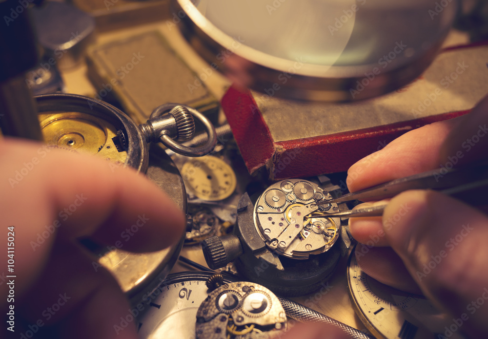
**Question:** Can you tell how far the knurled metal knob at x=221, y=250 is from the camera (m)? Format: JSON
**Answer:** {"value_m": 0.123}

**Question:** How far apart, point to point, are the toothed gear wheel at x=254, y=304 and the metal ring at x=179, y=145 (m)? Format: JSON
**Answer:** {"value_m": 0.043}

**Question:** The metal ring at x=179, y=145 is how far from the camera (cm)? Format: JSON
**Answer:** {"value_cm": 12.3}

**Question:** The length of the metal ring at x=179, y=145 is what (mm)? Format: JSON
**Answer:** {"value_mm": 18}

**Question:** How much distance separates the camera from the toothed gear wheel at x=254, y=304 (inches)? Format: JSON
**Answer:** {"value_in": 4.6}

